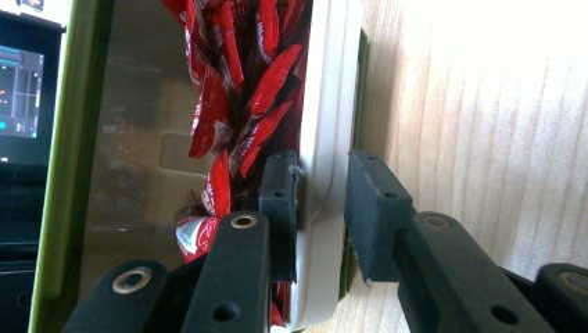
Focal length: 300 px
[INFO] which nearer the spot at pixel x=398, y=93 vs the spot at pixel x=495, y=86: The spot at pixel x=495, y=86
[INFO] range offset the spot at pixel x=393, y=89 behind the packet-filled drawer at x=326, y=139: 6 cm
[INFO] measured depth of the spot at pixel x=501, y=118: 11 cm
